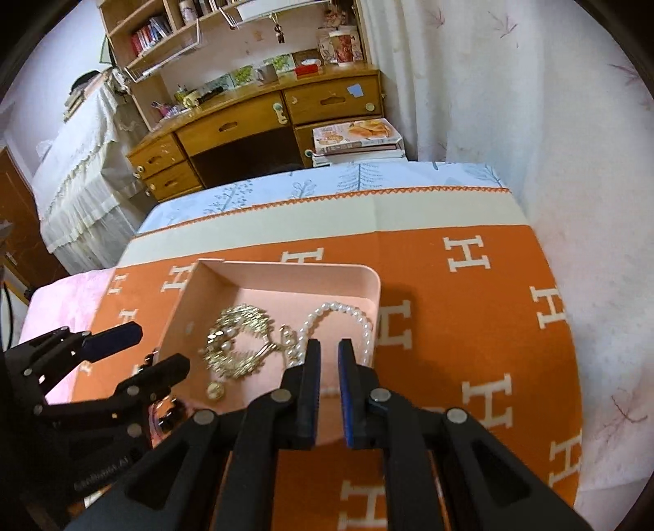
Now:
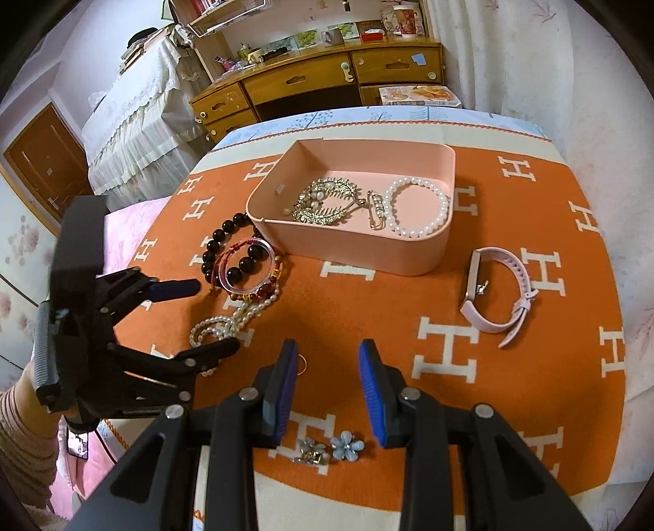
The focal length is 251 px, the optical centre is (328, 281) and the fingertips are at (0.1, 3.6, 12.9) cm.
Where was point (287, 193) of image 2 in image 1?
[198, 330]
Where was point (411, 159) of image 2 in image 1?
[330, 277]
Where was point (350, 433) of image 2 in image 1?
out of view
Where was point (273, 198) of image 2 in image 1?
[184, 341]
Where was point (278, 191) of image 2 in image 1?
[188, 332]
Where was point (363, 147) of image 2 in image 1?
[269, 270]
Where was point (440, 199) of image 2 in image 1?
[362, 331]
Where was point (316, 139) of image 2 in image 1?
[219, 261]
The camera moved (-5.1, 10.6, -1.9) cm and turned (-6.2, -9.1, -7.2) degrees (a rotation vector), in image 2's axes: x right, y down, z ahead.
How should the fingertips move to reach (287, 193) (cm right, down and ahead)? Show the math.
Same point in image 1: (198, 330)
Lens distortion: too large to triangulate
Estimated depth ≈ 26.3 cm
Right of the camera ≈ -4.5 cm
Down from the camera ≈ -9.7 cm
Offset = (right, down, depth) - fingertips = (-4.5, -9.7, 26.3) - (0.1, 3.6, 12.9) = (-4.6, -13.3, 13.4) cm
Between the fingers? no
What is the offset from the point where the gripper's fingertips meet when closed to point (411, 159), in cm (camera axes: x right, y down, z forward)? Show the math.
Same point in image 1: (330, 277)
Lens distortion: too large to triangulate
Estimated depth ≈ 22.7 cm
Right of the camera ≈ 8.6 cm
Down from the camera ≈ -12.6 cm
Offset = (right, down, depth) - fingertips = (8.6, -12.6, 22.7) - (0.1, 3.6, 12.9) = (8.5, -16.2, 9.8) cm
Between the fingers? no
